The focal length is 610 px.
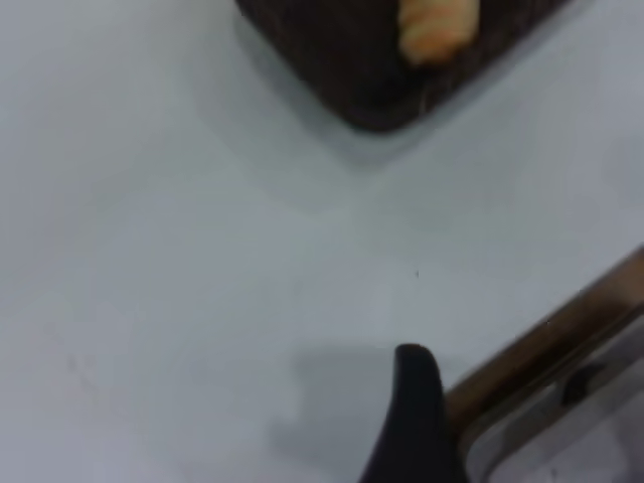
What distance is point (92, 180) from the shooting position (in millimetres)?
538

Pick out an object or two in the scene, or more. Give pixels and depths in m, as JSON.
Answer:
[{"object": "brownish strip", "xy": [548, 347], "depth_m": 0.502}]

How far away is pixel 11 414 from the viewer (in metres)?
0.51

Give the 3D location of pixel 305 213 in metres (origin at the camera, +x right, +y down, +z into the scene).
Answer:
(-0.020, -0.030, 0.527)

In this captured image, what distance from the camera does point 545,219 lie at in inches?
20.34

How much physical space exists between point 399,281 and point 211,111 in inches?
8.72

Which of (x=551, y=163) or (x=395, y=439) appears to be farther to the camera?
(x=551, y=163)

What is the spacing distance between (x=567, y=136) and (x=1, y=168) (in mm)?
487

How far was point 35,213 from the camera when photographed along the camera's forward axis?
1.758 ft

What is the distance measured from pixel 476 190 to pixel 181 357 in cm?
28.4

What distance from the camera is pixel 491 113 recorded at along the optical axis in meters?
0.53

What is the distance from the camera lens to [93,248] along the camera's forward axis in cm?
53.0

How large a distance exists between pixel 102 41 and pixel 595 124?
43.5 cm

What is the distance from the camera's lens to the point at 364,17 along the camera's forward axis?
540 mm

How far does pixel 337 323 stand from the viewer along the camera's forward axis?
0.51 metres

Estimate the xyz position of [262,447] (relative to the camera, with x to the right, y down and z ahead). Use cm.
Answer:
(-5.4, 16.1, 50.1)

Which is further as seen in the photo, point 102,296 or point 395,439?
point 102,296
